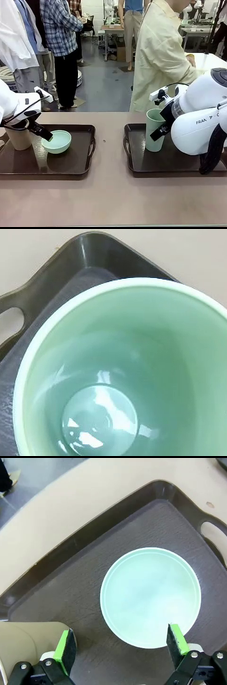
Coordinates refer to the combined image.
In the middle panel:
The distance between the lens and pixel x=218, y=360 is 12 cm.
Relative to the camera, pixel x=117, y=421 sits at a depth of 22 cm.
As the crow flies, pixel x=117, y=421 to pixel x=122, y=268 is 14 cm.
Between pixel x=170, y=266 and pixel x=45, y=330, the one lying at greater depth is pixel x=170, y=266.
